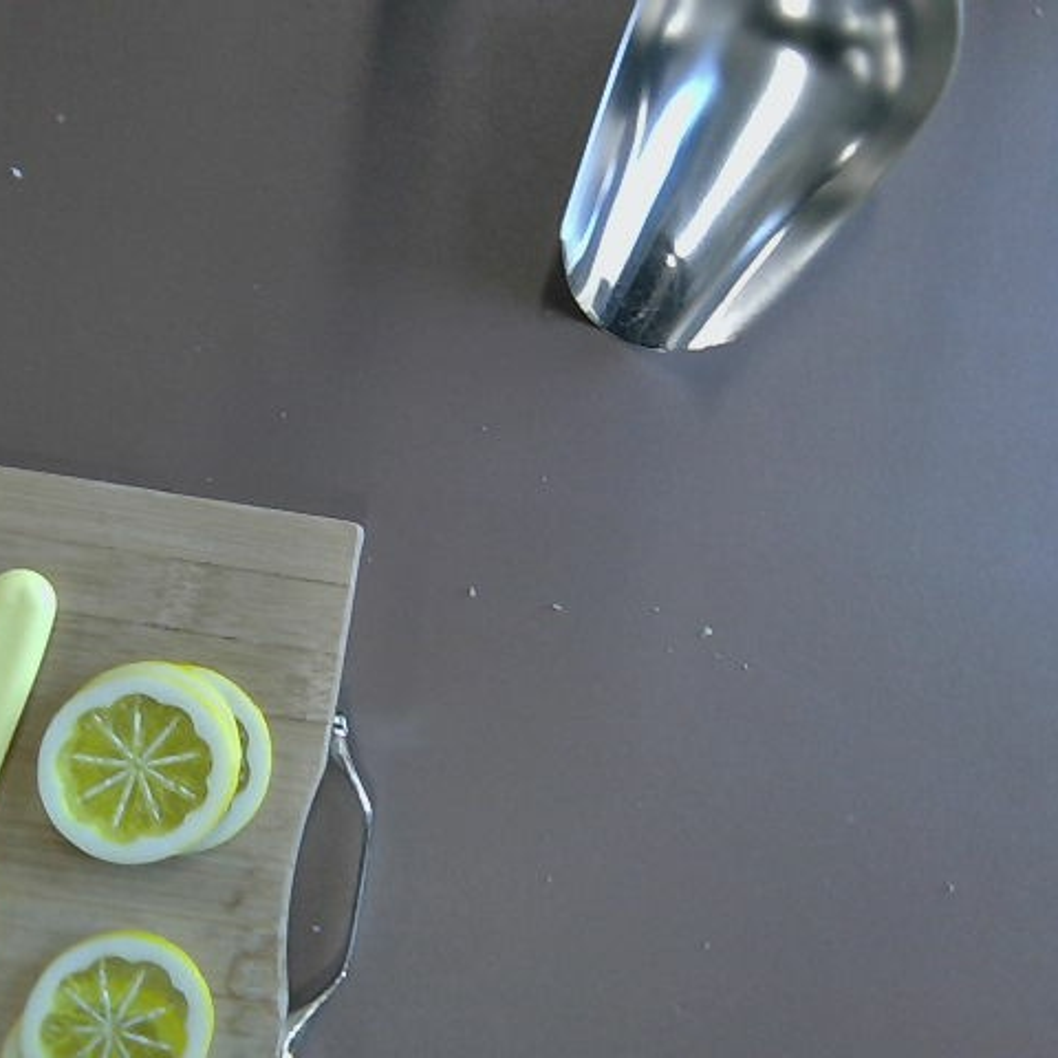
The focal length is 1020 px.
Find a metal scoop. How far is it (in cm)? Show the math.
Pixel: (754, 115)
Opposite edges: (600, 103), (864, 194)
Size in the image = sqrt((864 - 600)^2 + (194 - 103)^2) = 279 px
Real size: about 8.9 cm
Distance = focal length * real size / size in the image = 1020 * 8.9 / 279 = 32.5 cm
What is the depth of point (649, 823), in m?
0.34
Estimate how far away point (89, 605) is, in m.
0.32
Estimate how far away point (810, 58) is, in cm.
32.3
